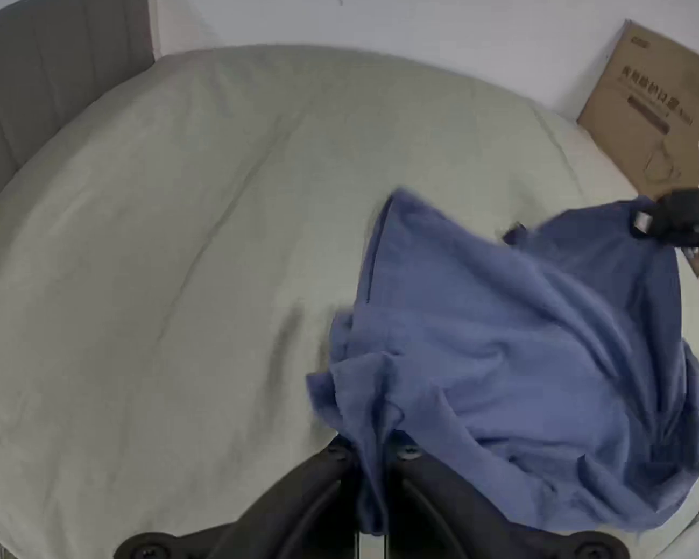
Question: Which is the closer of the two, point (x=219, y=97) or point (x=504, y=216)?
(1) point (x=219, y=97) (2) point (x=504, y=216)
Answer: 2

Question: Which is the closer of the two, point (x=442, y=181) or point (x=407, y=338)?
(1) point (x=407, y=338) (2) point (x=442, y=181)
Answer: 1

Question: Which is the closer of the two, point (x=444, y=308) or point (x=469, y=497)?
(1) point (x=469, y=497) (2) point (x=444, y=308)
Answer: 1

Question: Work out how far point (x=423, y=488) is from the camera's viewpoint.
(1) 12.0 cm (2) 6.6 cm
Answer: 2

